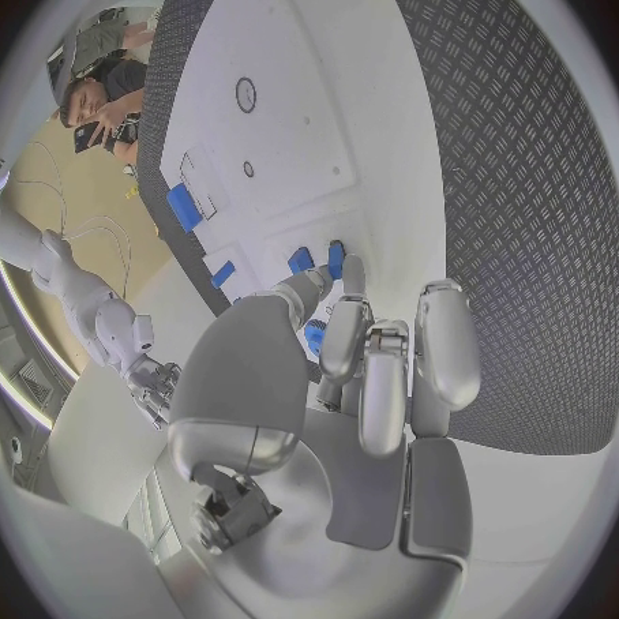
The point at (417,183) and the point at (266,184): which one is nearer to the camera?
point at (417,183)

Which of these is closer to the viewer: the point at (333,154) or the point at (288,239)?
point at (333,154)

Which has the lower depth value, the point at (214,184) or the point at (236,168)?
point at (236,168)

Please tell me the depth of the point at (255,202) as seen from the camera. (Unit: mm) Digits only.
163

